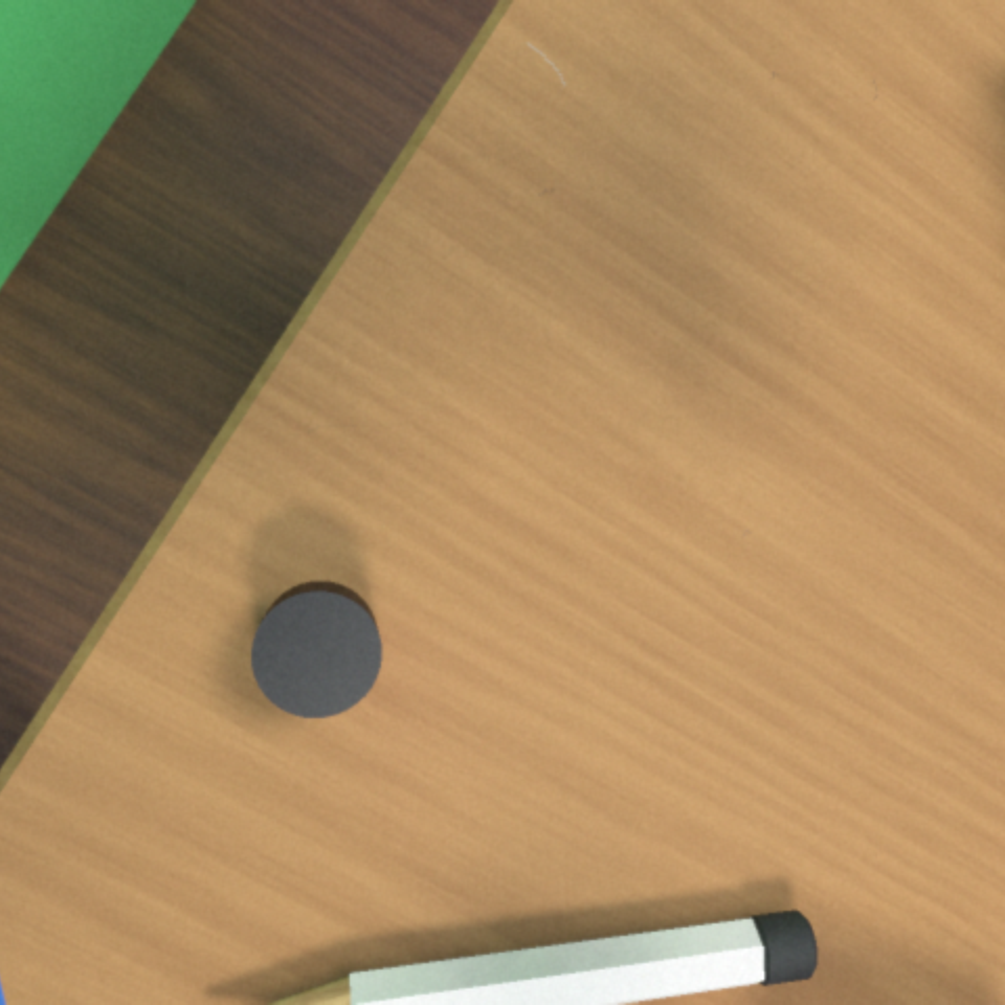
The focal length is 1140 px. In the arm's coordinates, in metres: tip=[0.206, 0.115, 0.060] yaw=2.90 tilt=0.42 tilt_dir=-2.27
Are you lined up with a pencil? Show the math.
Pencil: at (595, 968)
Spot straight below the gripper: (464, 747)
Error right in the picture ≈ 0.020 m
Error up in the picture ≈ -0.033 m
Picture right, in the arm's axes = (cos(yaw), sin(yaw)) = (cos(2.90), sin(2.90)) = (-0.971, 0.239)
Picture up, in the arm's axes = (-sin(yaw), cos(yaw)) = (-0.239, -0.971)
Move = error right × picture right + error up × picture up = 0.020 × (-0.971, 0.239) + (-0.033) × (-0.239, -0.971) = (-0.012, 0.037) m
Target = tip + move = (0.206, 0.115) + (-0.012, 0.037) = (0.194, 0.152) m
Length of the move = √((-0.012)² + 0.037²) = 0.039 m
Lined up (within 0.02 m)? 0.039 ≥ 0.02, so no
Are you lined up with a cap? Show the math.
Cap: at (317, 650)
Spot straight below the gripper: (464, 747)
Error right in the picture ≈ -0.022 m
Error up in the picture ≈ 0.018 m
Picture right, in the arm's axes = (cos(yaw), sin(yaw)) = (cos(2.90), sin(2.90)) = (-0.971, 0.239)
Picture up, in the arm's axes = (-sin(yaw), cos(yaw)) = (-0.239, -0.971)
Move = error right × picture right + error up × picture up = -0.022 × (-0.971, 0.239) + 0.018 × (-0.239, -0.971) = (0.017, -0.023) m
Target = tip + move = (0.206, 0.115) + (0.017, -0.023) = (0.223, 0.092) m
Length of the move = √(0.017² + (-0.023)²) = 0.029 m
Lined up (within 0.02 m)? 0.029 ≥ 0.02, so no
